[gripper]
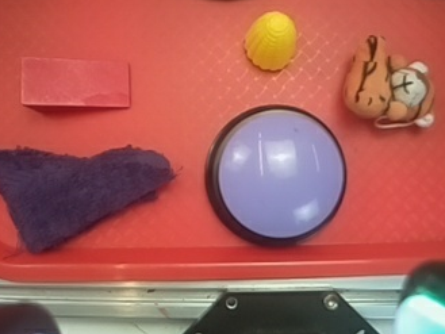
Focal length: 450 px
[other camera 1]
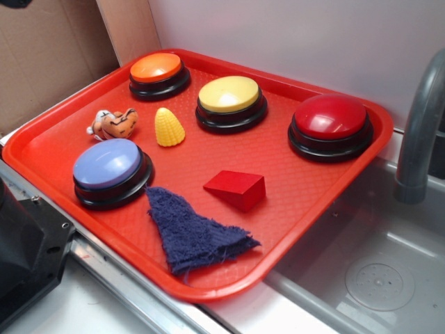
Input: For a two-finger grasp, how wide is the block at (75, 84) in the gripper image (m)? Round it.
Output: 0.03 m
